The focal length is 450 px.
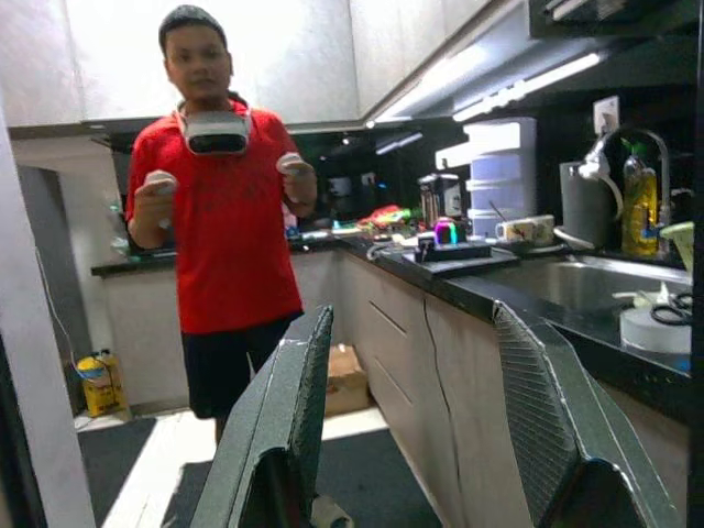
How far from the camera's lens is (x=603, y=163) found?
96.6cm

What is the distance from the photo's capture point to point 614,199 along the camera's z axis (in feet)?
3.60

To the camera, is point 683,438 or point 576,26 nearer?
point 683,438

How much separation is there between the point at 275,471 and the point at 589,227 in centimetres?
121.3

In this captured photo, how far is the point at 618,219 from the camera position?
1.11 meters

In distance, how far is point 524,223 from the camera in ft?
4.15

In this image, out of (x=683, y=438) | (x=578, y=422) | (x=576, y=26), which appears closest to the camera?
(x=578, y=422)

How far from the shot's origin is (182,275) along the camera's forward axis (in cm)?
113.9

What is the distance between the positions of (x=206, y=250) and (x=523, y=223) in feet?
2.83

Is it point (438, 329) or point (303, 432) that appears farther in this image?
point (438, 329)

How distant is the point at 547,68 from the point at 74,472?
5.476ft

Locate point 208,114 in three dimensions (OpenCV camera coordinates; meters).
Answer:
(-0.349, -0.353, 1.065)

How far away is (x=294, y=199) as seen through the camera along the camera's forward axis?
1139mm

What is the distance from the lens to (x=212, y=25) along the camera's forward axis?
1.04m

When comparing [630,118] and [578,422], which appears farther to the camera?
[630,118]

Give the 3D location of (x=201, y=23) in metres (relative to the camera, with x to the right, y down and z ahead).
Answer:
(-0.352, -0.550, 1.024)

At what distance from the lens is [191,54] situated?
3.388ft

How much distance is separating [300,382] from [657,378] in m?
0.53

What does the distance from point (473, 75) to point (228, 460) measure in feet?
5.02

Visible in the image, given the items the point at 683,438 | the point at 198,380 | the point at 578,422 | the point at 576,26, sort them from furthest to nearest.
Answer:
the point at 198,380
the point at 576,26
the point at 683,438
the point at 578,422

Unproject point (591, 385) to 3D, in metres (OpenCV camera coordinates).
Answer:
(0.041, 0.021, 0.077)

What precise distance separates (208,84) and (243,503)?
1.15 metres

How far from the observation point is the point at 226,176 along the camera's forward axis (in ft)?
3.61
